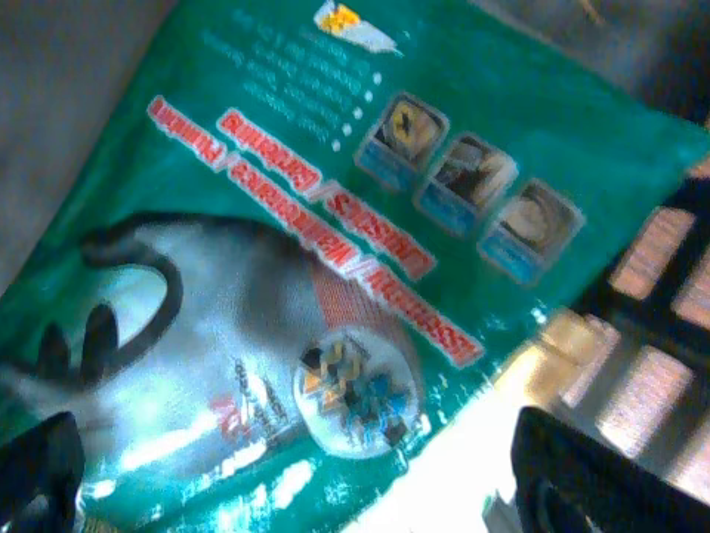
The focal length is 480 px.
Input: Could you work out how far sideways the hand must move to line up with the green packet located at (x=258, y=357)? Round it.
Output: left 1 centimetre
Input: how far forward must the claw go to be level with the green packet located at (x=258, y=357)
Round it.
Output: 3 centimetres
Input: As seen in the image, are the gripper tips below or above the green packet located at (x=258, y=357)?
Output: below
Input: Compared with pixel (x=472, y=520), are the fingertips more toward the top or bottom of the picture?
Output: top
